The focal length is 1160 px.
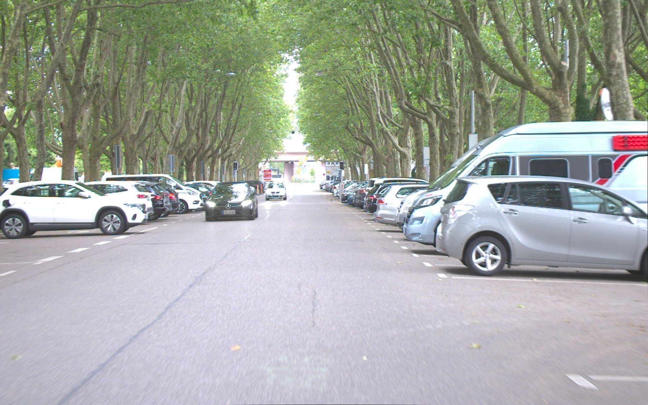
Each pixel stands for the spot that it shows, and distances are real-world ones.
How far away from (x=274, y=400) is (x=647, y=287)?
1094 centimetres

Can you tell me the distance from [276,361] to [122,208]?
933 inches

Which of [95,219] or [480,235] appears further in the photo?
[95,219]

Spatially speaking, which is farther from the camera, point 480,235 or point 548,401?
point 480,235

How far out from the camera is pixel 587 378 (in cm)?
920

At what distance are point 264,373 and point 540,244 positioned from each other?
32.1 feet

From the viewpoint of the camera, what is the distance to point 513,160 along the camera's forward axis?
75.3 ft

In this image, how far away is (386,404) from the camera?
804cm

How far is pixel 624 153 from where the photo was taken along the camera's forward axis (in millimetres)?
22825

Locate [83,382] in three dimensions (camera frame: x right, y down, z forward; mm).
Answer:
(-1800, 1384, 8752)

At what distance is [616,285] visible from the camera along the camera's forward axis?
17693 millimetres

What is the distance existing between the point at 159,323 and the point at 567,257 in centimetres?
807

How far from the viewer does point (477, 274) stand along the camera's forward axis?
18507mm

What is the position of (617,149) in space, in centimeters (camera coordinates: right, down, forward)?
(584, -97, 2282)

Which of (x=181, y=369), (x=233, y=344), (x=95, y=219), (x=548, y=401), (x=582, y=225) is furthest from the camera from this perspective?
(x=95, y=219)

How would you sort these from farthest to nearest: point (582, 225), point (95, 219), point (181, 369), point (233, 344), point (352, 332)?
point (95, 219)
point (582, 225)
point (352, 332)
point (233, 344)
point (181, 369)

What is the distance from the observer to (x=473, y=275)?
1838cm

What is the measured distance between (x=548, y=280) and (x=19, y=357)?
10.1 metres

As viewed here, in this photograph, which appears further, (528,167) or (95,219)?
(95,219)

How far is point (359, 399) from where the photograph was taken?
8.17 meters

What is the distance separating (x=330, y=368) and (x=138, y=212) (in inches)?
938

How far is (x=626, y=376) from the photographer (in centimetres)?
929

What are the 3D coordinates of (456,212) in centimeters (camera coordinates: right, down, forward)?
(217, 23, 1860)
